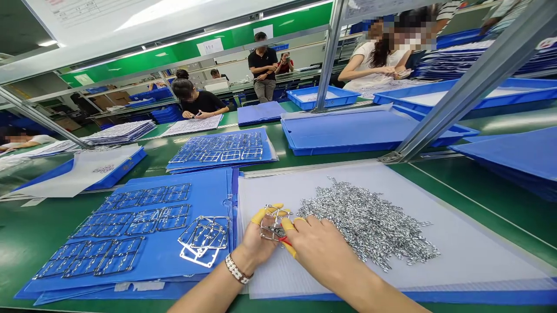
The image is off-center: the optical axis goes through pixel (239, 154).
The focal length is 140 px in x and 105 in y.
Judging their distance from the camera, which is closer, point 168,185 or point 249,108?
point 168,185

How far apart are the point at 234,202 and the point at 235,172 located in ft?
0.511

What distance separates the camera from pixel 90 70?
7.862 ft

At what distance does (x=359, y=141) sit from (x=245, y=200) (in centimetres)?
52.9

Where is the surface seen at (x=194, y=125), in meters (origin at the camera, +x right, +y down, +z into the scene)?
(-0.387, -0.325, 1.160)

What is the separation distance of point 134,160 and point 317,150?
3.268 ft

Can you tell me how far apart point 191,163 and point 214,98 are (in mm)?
1042

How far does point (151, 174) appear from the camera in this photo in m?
0.805

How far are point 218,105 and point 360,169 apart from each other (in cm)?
136.3

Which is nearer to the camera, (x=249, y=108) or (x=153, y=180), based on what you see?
(x=153, y=180)

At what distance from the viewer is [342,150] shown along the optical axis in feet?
1.727

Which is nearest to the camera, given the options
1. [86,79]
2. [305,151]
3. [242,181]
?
[242,181]

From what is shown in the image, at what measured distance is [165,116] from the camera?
3.030 meters

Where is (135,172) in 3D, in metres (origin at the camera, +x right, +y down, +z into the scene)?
(-0.622, 0.147, 0.807)

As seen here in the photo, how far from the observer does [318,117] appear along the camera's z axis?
29.05 inches

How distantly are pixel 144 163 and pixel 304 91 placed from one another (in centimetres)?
156.3

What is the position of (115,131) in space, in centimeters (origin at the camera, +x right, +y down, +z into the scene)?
(-114.5, -27.3, 124.3)

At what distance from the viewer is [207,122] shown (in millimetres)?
1195

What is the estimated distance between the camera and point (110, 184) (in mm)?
683

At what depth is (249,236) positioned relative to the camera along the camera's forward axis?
270mm

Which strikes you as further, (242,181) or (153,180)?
(153,180)

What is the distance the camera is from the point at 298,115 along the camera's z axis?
2.530ft

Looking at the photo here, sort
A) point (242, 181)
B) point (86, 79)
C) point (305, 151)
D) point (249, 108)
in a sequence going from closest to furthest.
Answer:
1. point (242, 181)
2. point (305, 151)
3. point (249, 108)
4. point (86, 79)
